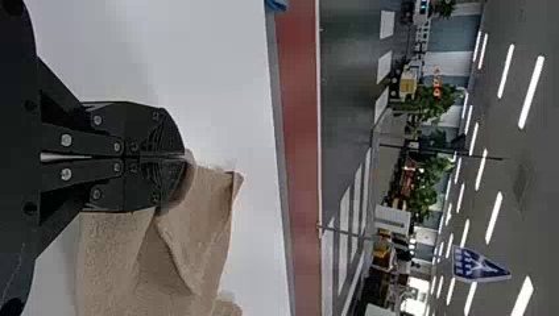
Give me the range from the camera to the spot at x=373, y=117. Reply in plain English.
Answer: Somewhere near 6.56 m.
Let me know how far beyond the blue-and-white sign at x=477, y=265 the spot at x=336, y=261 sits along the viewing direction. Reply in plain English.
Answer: About 2.18 m further away.
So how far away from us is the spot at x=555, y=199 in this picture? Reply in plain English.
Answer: Roughly 3.69 m from the viewpoint.
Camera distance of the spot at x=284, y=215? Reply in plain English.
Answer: Around 2.74 m.
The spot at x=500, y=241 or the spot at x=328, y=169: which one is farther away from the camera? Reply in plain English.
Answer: The spot at x=500, y=241.
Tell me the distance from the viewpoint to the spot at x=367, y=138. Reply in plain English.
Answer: Somewhere near 6.21 m.
